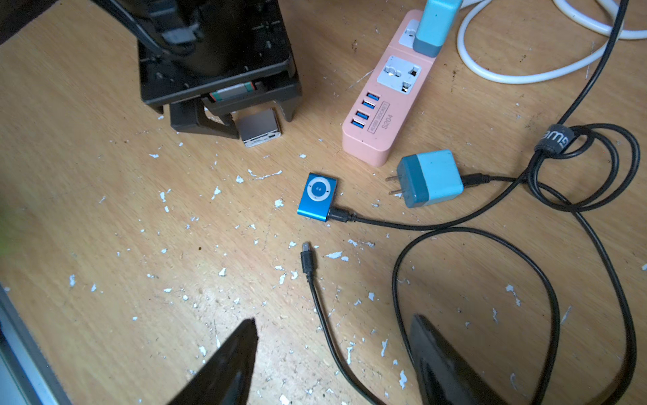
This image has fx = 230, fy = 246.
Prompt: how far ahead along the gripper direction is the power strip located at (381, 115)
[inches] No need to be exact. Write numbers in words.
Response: Six inches.

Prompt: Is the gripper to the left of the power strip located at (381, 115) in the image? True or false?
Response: True.

